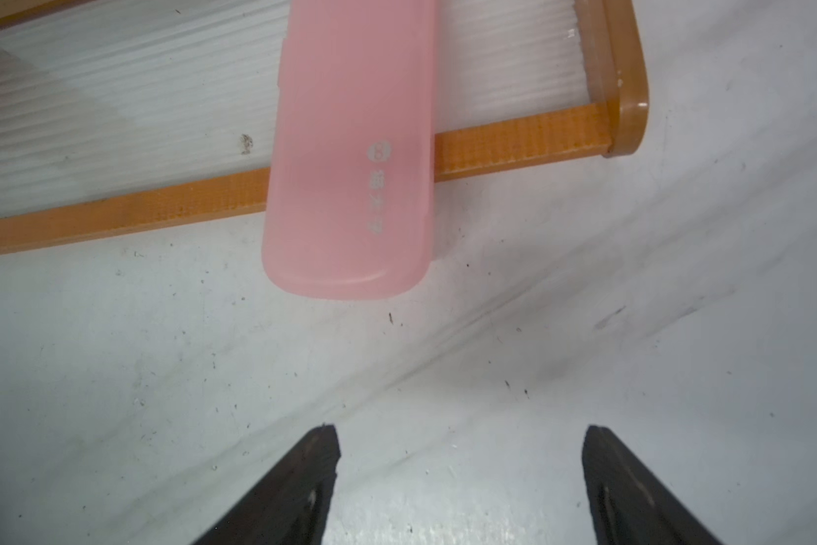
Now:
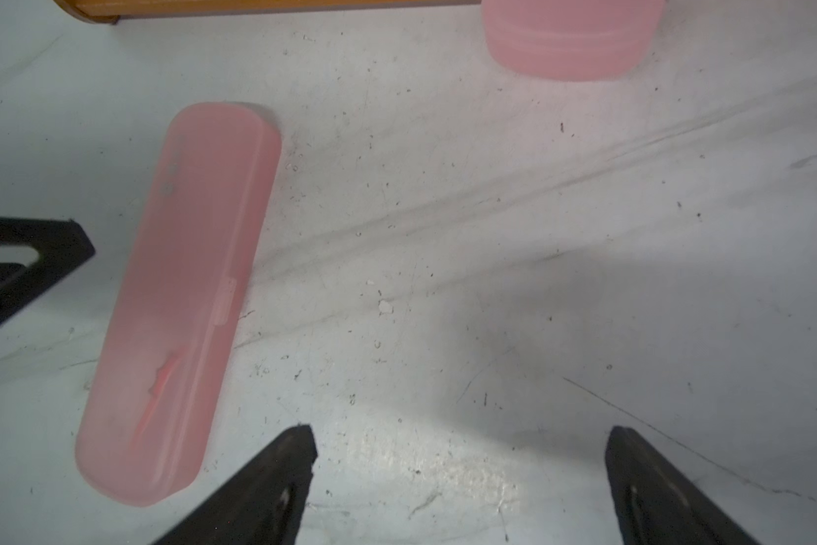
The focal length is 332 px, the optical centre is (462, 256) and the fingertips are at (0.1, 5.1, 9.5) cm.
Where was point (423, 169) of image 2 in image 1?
[268, 383]
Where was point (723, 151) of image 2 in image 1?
[535, 321]
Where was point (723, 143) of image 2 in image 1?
[534, 313]
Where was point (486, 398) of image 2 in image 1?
out of view
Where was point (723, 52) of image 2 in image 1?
[518, 220]
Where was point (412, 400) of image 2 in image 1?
out of view
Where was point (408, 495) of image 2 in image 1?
out of view
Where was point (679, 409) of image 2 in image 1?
out of view
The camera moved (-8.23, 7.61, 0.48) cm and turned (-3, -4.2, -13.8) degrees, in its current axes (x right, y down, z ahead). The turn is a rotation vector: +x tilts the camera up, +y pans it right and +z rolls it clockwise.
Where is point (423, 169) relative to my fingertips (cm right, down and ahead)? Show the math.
In image 1: (268, 383)
Lens distortion: small, but non-square pixels can throw off triangulation
Estimated depth ~ 18.7 cm
Right of the camera ~ -2.2 cm
Down from the camera ~ -4.6 cm
From the fingertips = (right, down, depth) - fingertips = (-2.2, -4.6, 18.7) - (0.1, 5.1, 9.5) = (-2.3, -9.7, 9.2) cm
Between the fingers? no
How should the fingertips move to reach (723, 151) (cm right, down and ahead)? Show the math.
In image 1: (535, 321)
Lens distortion: small
Corrected for the turn = (535, 321) rotated by (3, 4.2, 13.8) degrees = (544, 323)
Parallax in x = 544 - 723 = -179 px
Pixels from centre = 544 - 462 = 82 px
Depth = (focal length * move right - pixels from centre * move ahead) / parallax = (332 * (-8.23) - 82 * 0.48) / (-179) = (-2732.36 - 39.36) / (-179) = -2771.72 / (-179) = 15.5 cm
Right of the camera ~ 12.2 cm
Down from the camera ~ -4.6 cm
From the fingertips = (right, down, depth) - fingertips = (12.2, -4.6, 15.5) - (0.1, 5.1, 9.5) = (12.1, -9.7, 6.0) cm
Between the fingers? no
